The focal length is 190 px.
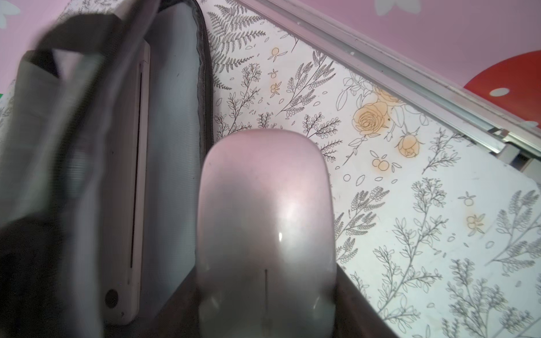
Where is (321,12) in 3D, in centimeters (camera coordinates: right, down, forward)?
(5.7, -16.5, 21.9)

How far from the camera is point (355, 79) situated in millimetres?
199

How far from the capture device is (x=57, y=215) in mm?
96

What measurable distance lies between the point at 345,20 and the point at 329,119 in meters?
0.108

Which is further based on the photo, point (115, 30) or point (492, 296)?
point (492, 296)

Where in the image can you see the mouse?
[265, 211]

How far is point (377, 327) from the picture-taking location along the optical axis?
0.061m

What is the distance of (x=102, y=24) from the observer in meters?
0.119

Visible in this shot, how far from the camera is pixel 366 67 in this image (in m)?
0.200

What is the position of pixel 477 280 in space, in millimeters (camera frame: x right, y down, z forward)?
(158, 80, 153)

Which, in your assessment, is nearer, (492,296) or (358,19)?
(492,296)

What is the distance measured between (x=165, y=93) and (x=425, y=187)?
26.8 cm

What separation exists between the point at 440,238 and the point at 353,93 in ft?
0.465

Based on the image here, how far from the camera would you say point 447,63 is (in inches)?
7.28

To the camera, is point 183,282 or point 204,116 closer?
point 183,282

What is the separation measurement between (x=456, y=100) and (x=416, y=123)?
0.039 meters

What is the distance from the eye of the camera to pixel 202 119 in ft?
0.649

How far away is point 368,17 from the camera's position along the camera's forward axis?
208 millimetres
